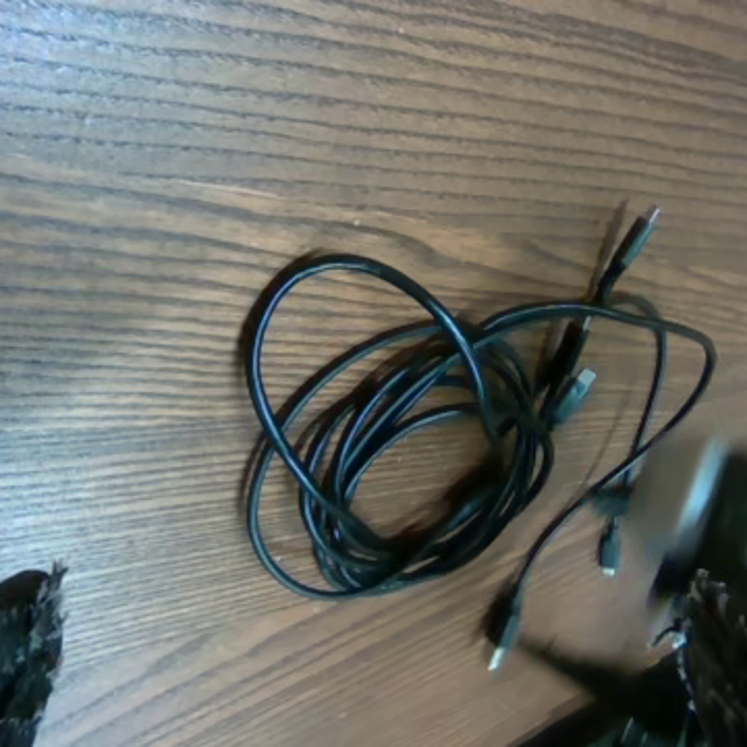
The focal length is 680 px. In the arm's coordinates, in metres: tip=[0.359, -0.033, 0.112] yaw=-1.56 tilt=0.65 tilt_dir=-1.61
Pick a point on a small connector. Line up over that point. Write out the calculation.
Small connector: pixel (507, 609)
Where the gripper would land: (104, 326)
Error right in the image: about 0.191 m
Error up in the image: about -0.231 m
Image right, in the arm's axes = (cos(yaw), sin(yaw)) = (cos(-1.56), sin(-1.56)) = (0.011, -1.000)
Image up, in the arm's axes = (-sin(yaw), cos(yaw)) = (1.000, 0.011)
Move = error right * image right + error up * image up = 0.191 * (0.011, -1.000) + (-0.231) * (1.000, 0.011) = (-0.229, -0.194) m
New position = tip + move = (0.359, -0.033) + (-0.229, -0.194) = (0.130, -0.227) m
Distance to move = sqrt((-0.229)^2 + (-0.194)^2) = 0.300 m
Lined up before moving (within 0.02 m)? 0.300 >= 0.02, so no
